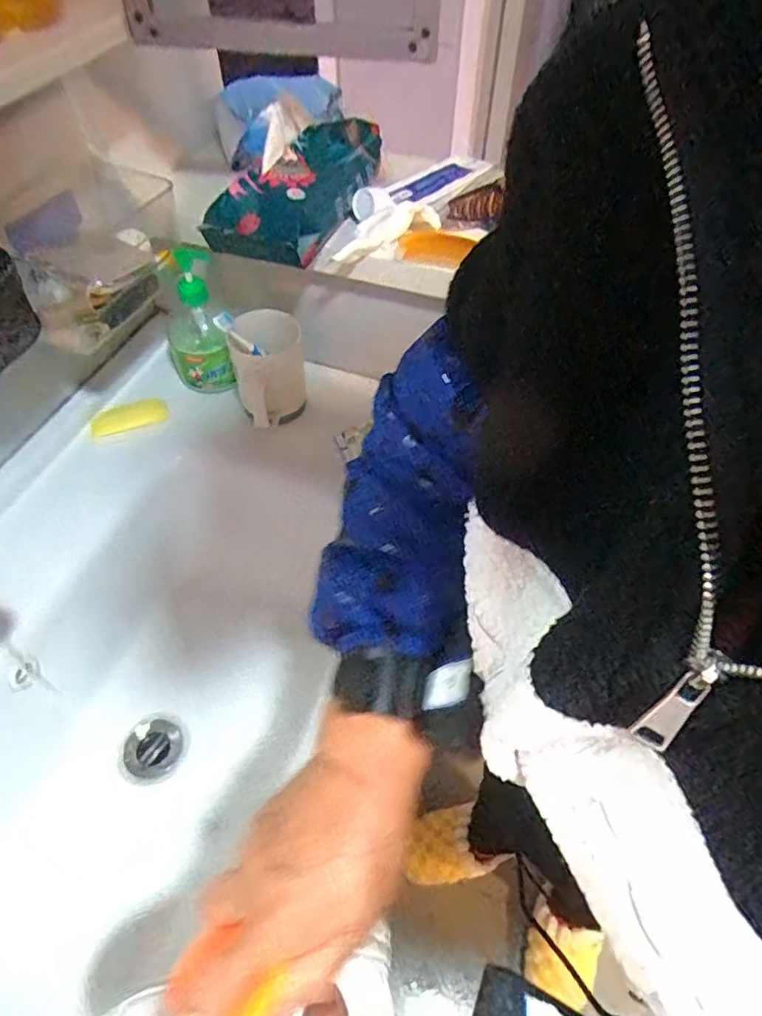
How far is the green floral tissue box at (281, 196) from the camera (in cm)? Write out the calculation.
Edge pixels: (357, 118), (241, 257)
Real size ≈ 18.8 cm
Size in pixels = √((357 − 241)² + (257 − 118)²) = 181 px
Focal length ≈ 590 px
Distance from the camera = focal length × real size / size in pixels = 590 × 18.8 / 181 = 61.3 cm
